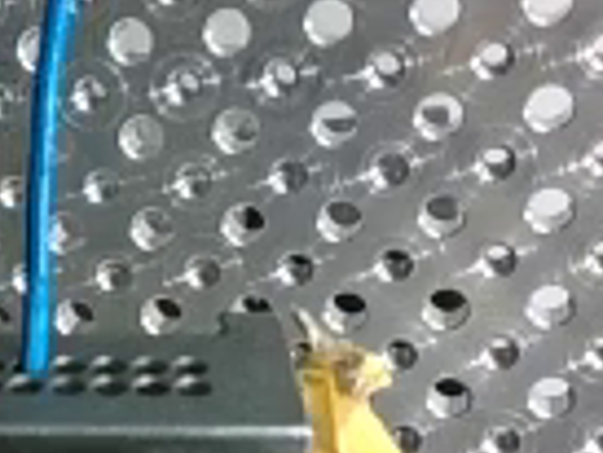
Q1. From where the camera stands, is the surface at (15, 76) or the grey connector near (63, 420) closer?
A1. grey connector near (63, 420)

Q2. Range to the surface at (6, 59), in inches? No need to be exact.
A2. 11

Q3. Can you measure the grey connector near (63, 420) to the surface at (517, 24), in inches? No need to be exact.
A3. 7

Q4. Find out if the surface at (402, 173) is farther than 5 inches from the camera
True or false?
A4. true

Q5. How far is the surface at (402, 318) located from the surface at (15, 76), in inches? No need to be exact.
A5. 4

Q6. depth from camera for the surface at (279, 169)
Answer in inches. No need to be exact.
A6. 11

Q7. How far back from the lens is the surface at (429, 81), in inches? No need to be exact.
A7. 11

Q8. For this image, determine the depth of the surface at (402, 318). Answer in inches. No need to be exact.
A8. 11

